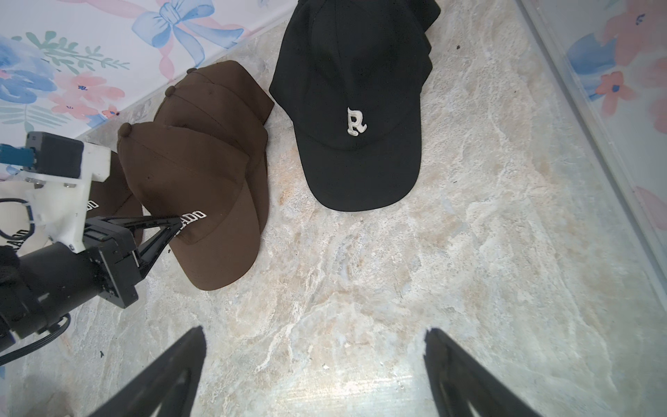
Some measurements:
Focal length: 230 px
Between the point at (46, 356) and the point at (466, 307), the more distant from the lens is the point at (46, 356).
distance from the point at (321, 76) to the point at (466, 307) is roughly 33 cm
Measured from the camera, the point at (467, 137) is 31 cm away.
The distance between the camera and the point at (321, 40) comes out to 25 cm.
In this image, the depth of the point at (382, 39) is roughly 24 cm.
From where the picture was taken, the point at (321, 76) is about 30 cm away.
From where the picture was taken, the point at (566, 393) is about 26 cm away.
